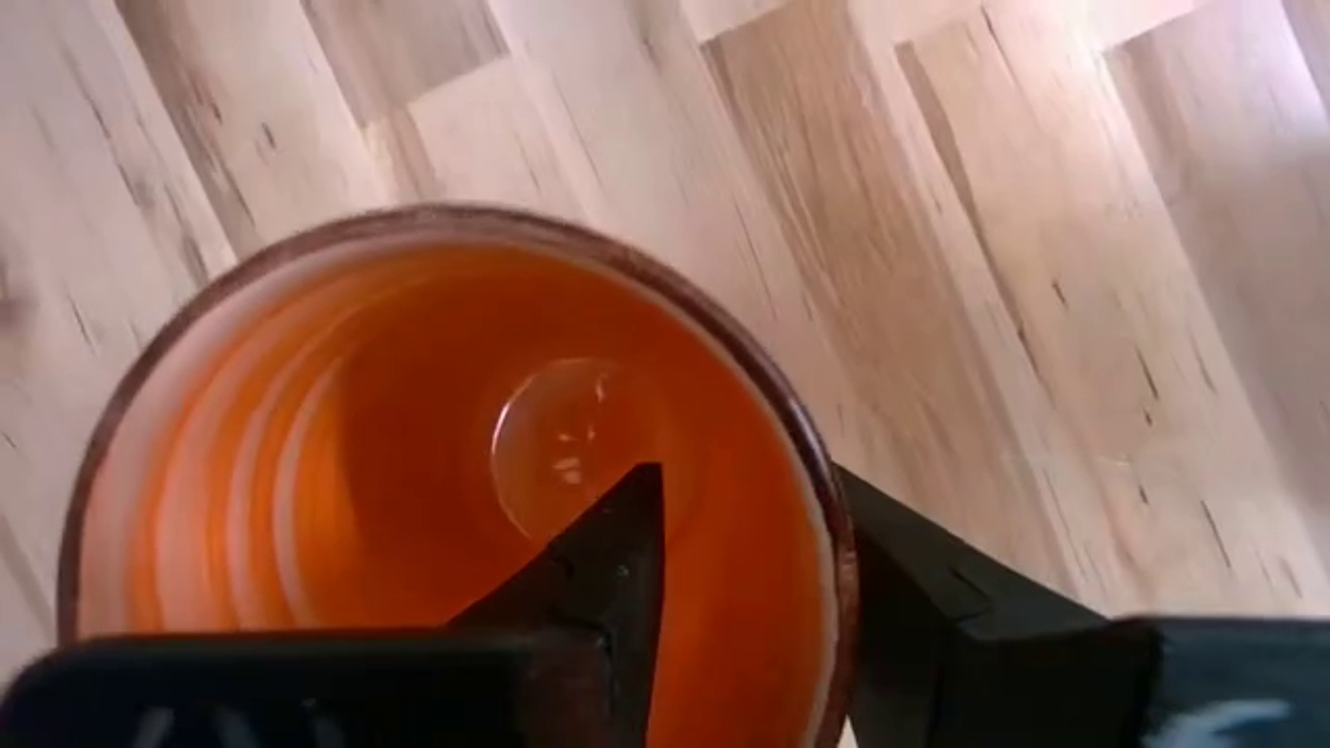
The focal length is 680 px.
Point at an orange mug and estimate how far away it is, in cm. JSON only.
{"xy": [325, 456], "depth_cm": 10.8}
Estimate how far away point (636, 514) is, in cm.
8.4
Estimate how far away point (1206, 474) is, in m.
0.171
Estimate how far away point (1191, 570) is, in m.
0.172
